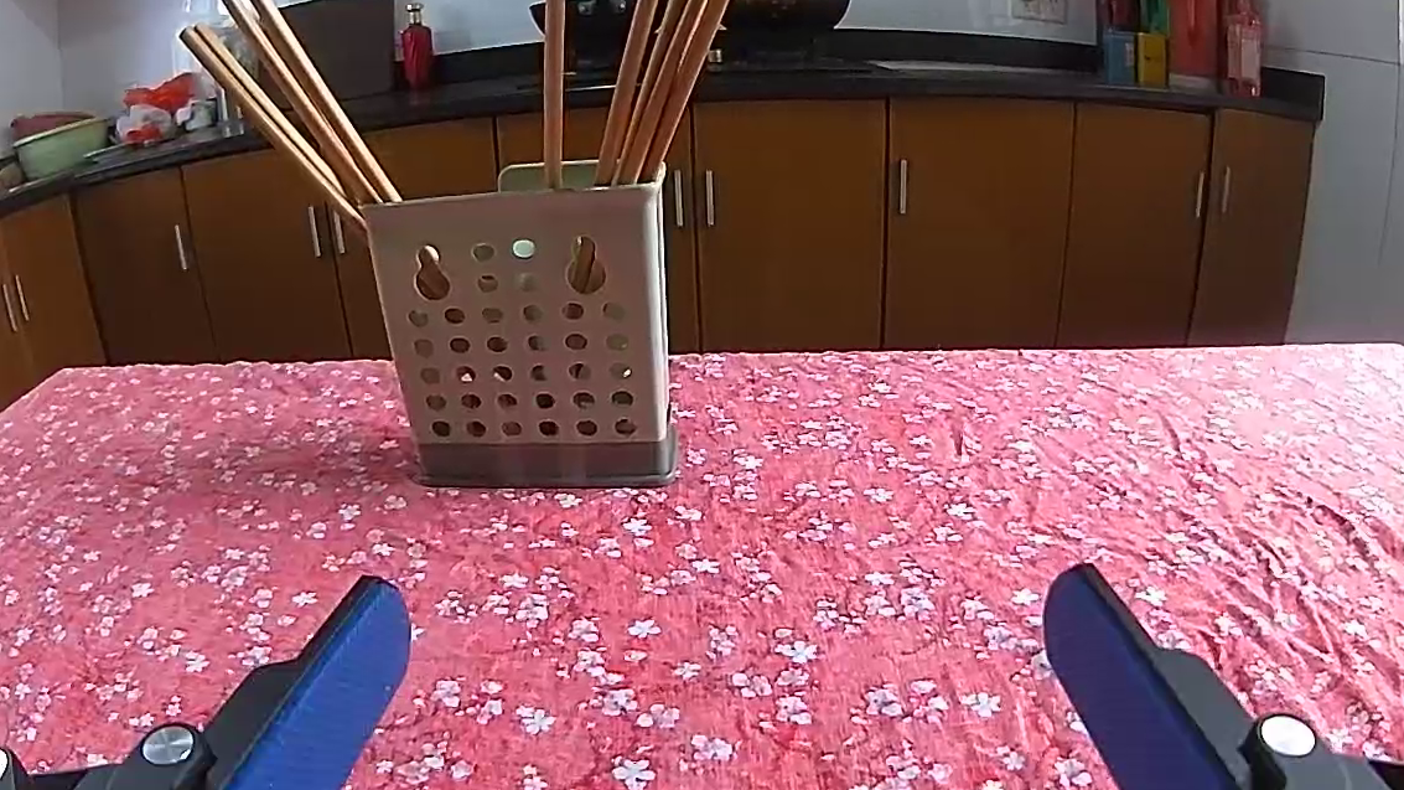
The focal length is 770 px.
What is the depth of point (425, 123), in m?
1.362
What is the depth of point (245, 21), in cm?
24.2
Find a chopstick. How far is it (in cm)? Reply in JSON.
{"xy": [643, 4], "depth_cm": 25.8}
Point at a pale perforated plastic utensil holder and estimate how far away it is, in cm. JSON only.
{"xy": [533, 378], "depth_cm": 34.0}
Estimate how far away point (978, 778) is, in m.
0.199
